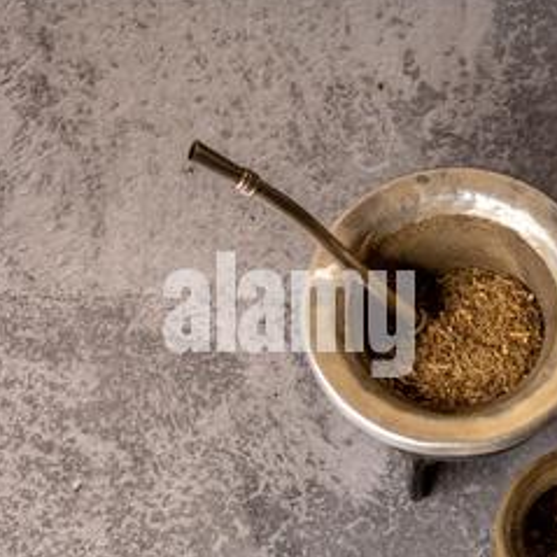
Operator: Depth to the bombilla metal straw at (x=299, y=217), please.
Robot: The camera's distance to the bombilla metal straw at (x=299, y=217) comes out to 57.7 centimetres.
